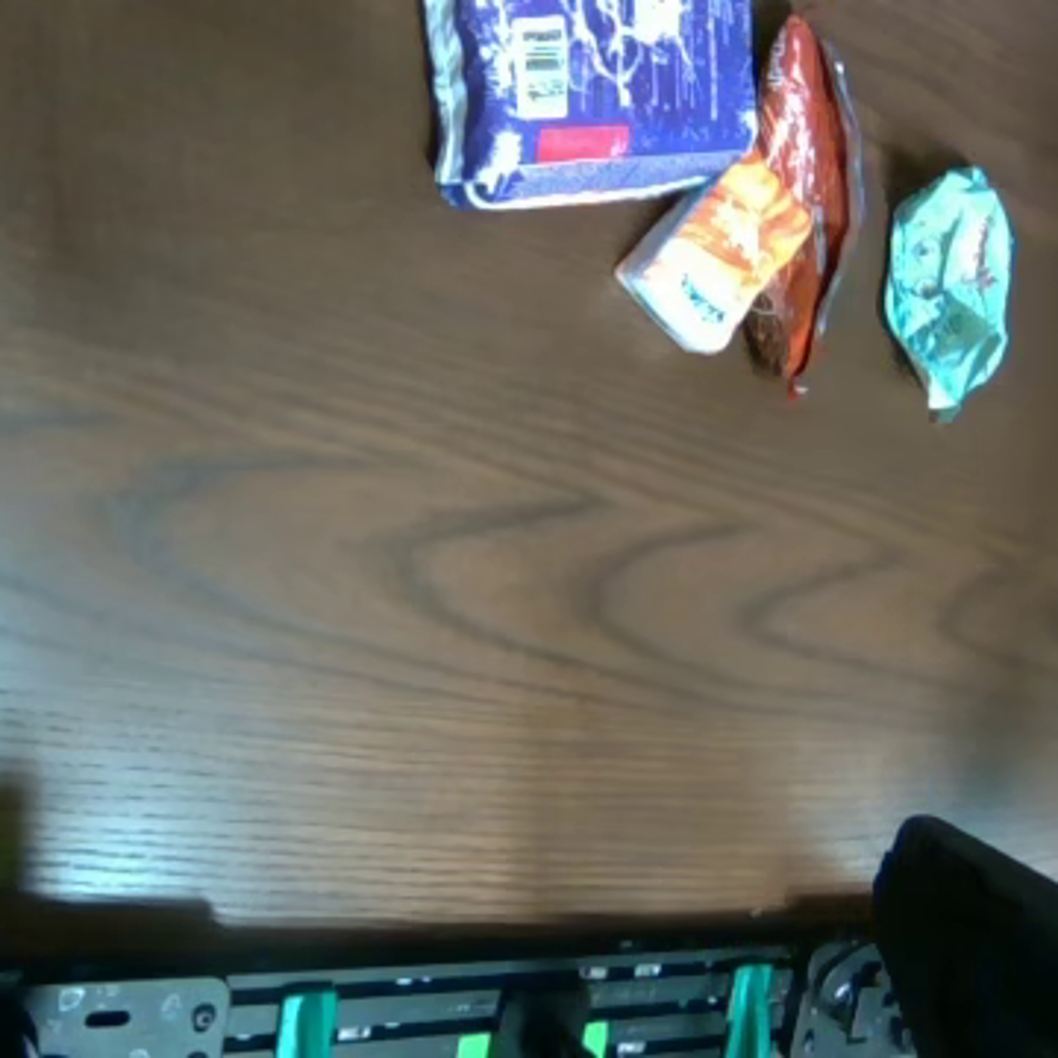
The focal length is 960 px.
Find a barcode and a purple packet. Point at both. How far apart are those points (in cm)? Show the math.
Barcode: at (551, 60), depth ≈ 33.9 cm
Purple packet: at (598, 92), depth ≈ 34.7 cm
Gap across the image ≈ 2.0 cm
Depth gap = 34.7 - 33.9 = 0.8 cm
Distance = √(gap across the image² + depth gap²) = √(2.0² + 0.8²) = 2.2 cm
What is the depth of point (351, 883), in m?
0.409
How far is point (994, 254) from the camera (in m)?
0.480
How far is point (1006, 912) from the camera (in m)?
0.075
